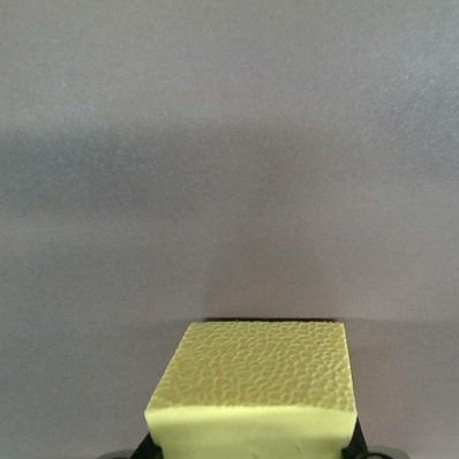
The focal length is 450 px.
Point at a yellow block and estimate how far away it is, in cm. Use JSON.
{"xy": [251, 414], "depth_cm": 12.5}
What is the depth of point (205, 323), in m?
0.177
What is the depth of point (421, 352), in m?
0.184
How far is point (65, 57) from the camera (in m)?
0.159
